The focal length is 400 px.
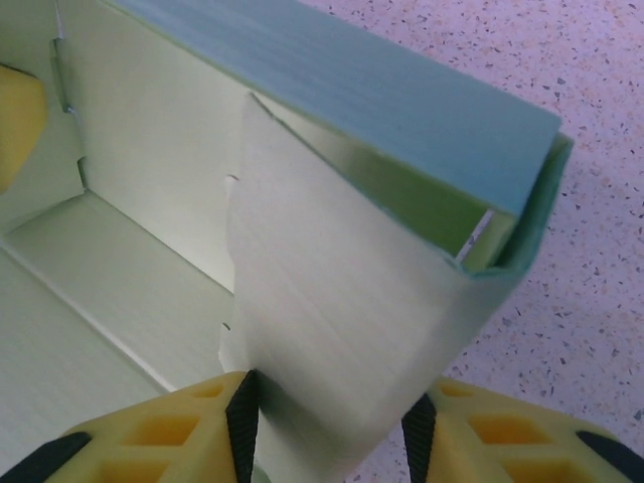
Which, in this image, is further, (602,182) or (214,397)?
(602,182)

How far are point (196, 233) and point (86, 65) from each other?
2.48 inches

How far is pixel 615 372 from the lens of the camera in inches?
6.56

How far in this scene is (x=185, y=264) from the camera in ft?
0.516

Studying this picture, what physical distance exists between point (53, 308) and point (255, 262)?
0.119 meters

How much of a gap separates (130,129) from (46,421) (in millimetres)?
102

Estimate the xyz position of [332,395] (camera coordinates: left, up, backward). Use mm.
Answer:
(-2, -28, -72)

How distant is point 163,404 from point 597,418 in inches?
6.85

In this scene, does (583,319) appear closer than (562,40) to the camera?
Yes

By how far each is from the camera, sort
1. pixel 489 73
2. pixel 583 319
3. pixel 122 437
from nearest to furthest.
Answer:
pixel 122 437 < pixel 583 319 < pixel 489 73

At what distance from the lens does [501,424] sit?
69mm

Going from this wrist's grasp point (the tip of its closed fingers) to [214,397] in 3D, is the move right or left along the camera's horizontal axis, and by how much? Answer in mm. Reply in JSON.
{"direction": "left", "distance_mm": 22}

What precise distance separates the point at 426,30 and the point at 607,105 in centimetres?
10.4

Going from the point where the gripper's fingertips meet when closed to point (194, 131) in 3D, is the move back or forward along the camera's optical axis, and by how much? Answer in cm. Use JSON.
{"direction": "forward", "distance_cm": 1.9}

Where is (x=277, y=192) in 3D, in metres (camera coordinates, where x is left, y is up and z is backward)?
(0.007, 0.008, -0.059)

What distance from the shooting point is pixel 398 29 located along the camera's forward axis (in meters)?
0.223

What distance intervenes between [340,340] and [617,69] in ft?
0.790

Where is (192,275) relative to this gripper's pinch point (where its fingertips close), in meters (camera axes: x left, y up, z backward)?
(0.053, 0.023, -0.062)

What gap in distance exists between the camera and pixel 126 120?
12.7 cm

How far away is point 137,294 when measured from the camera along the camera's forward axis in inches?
5.91

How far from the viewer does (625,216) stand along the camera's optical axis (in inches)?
7.34

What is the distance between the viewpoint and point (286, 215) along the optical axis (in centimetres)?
6.0

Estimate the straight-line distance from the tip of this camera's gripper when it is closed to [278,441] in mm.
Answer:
22

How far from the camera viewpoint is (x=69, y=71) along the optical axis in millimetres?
128

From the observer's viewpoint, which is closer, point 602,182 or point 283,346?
point 283,346

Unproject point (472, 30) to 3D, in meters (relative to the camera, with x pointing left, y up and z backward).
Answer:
(-0.084, 0.122, -0.221)

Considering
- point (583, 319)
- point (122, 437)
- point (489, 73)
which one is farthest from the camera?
point (489, 73)
